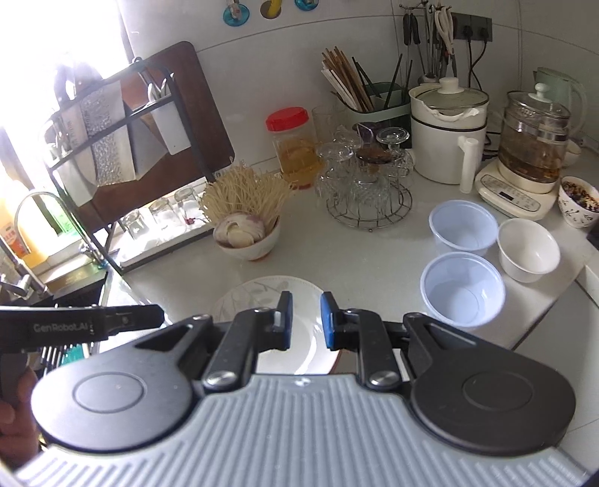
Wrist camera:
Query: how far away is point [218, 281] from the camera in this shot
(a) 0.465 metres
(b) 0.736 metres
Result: a
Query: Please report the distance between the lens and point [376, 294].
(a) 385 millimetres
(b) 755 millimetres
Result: a
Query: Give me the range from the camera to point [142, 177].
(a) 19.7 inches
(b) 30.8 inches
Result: a
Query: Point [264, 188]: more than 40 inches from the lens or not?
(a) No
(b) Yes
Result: a
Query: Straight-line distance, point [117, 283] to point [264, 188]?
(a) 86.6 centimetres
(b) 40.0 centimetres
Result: b
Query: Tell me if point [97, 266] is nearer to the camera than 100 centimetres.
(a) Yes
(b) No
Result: a
